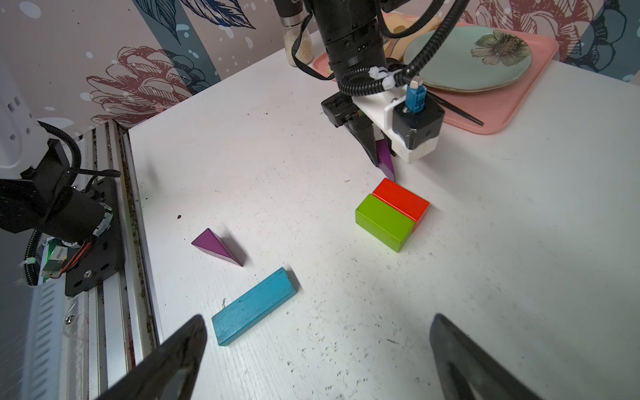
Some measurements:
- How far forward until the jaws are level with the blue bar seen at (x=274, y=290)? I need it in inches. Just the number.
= 4.5
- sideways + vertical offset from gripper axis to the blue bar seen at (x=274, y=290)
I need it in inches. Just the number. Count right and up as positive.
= -1.9, -4.2
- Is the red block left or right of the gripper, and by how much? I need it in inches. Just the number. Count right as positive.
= 3.3
